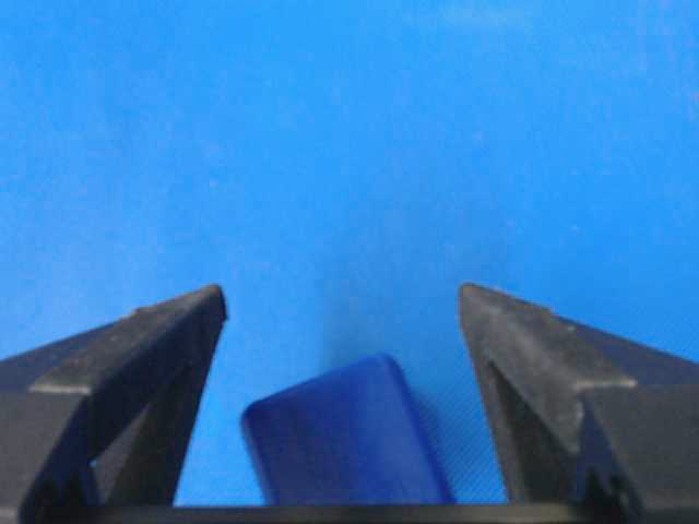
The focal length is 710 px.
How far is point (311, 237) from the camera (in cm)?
21.0
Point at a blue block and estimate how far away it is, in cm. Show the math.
Pixel: (347, 438)
Edge pixels: (259, 480), (425, 425)
Size in the image = √((425 − 259)² + (480 − 425)²) = 175 px
Actual size ≈ 3.7 cm
Depth = focal length × actual size / size in the image = 710 × 3.7 / 175 = 15.0 cm
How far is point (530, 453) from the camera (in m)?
0.12
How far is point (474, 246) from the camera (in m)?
0.21
